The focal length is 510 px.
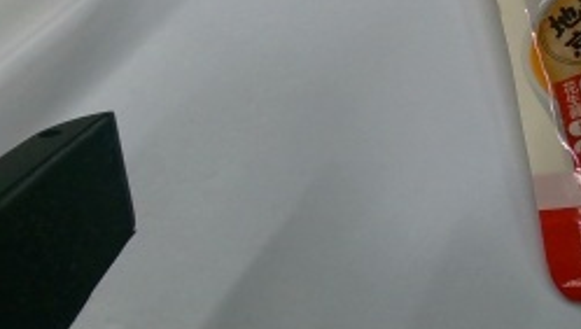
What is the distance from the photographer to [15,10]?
6.77 inches

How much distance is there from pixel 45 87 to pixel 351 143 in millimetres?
103

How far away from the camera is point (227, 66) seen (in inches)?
6.24

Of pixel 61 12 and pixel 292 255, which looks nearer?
pixel 292 255

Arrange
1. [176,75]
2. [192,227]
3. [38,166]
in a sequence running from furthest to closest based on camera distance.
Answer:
1. [176,75]
2. [192,227]
3. [38,166]

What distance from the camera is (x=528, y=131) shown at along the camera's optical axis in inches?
4.74

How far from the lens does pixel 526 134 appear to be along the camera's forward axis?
4.75 inches

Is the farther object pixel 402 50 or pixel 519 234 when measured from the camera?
pixel 402 50

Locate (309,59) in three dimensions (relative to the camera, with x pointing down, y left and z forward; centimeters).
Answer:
(-3.2, -0.6, 15.3)

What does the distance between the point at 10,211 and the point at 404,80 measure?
0.349ft

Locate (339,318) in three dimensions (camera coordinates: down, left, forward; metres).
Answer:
(0.036, -0.012, 0.118)

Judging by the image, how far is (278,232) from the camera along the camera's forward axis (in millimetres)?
131

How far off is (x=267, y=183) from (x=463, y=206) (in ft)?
0.169

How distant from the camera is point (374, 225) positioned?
126 millimetres

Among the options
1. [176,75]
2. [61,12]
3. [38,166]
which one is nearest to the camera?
[38,166]

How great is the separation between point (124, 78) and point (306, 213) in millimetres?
77

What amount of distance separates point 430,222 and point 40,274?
3.37 inches

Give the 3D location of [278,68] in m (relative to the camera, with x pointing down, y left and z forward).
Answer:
(-0.029, 0.003, 0.154)

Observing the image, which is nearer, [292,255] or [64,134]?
[64,134]

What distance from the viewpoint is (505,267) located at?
4.51 inches

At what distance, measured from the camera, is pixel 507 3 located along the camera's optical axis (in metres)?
0.135

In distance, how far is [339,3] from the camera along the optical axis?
0.525 feet

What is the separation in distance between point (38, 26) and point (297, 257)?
125mm
